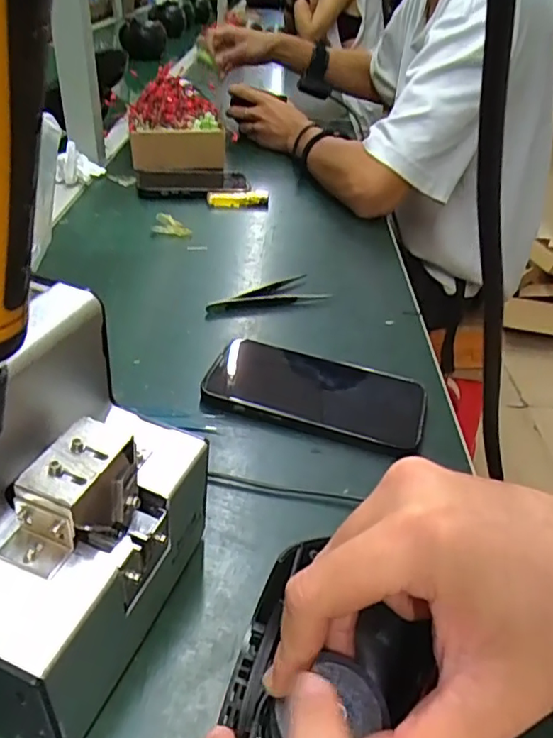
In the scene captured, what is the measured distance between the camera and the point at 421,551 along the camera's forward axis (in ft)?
0.58

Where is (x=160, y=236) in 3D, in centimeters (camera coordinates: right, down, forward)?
(-13.1, -15.0, 63.7)

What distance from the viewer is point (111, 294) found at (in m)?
0.52

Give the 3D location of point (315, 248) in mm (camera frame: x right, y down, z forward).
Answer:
(44, -136, 635)

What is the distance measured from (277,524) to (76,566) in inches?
5.51

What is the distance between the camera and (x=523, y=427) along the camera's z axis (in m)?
1.57

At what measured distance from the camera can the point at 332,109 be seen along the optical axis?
1243mm

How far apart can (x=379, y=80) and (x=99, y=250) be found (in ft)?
2.64

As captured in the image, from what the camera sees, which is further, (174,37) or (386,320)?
(174,37)

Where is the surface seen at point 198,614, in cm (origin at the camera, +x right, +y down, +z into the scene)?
(-4.0, 12.5, 28.6)

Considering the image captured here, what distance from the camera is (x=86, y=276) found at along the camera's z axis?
54.7 centimetres

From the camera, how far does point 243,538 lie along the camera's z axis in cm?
32.3

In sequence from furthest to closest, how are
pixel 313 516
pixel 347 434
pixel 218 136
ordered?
pixel 218 136
pixel 347 434
pixel 313 516

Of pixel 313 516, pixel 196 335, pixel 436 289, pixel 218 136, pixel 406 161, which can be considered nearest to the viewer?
pixel 313 516

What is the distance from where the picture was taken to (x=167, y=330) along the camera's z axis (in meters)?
0.49

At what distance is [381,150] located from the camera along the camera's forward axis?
691 mm

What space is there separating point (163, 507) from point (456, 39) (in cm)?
69.4

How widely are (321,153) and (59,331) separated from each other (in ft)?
2.10

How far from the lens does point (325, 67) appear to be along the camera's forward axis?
120.5 cm

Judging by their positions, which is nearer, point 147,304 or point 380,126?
point 147,304

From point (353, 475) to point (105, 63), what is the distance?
1201 mm

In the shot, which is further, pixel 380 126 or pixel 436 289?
pixel 436 289

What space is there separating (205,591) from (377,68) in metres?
1.12
